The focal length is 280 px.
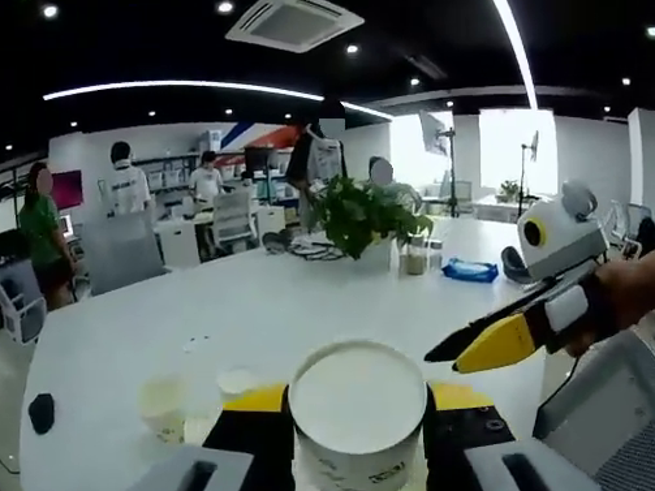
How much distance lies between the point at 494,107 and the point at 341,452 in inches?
245.31

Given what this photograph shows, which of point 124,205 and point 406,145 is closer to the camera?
point 124,205

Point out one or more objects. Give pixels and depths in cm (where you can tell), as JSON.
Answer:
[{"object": "white table", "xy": [113, 335]}, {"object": "white paper cup", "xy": [358, 417], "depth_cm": 8.1}]

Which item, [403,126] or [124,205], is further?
[403,126]

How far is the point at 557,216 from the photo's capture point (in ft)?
0.537

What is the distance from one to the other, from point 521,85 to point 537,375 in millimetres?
5182

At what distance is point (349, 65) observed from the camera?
3.838m

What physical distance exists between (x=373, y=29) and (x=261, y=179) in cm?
293.3

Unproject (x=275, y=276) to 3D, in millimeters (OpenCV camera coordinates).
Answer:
(-173, 102, 896)

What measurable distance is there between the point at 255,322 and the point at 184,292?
0.354 meters

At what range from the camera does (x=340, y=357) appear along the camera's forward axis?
10.4 centimetres

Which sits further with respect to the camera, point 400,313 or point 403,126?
point 403,126

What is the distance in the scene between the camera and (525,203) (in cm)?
276.1

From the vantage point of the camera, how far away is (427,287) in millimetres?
729

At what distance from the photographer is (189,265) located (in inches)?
105.68

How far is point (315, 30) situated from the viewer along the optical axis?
2062mm

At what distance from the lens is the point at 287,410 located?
0.085m

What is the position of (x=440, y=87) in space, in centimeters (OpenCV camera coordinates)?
(211.4, -310.2, 437.9)
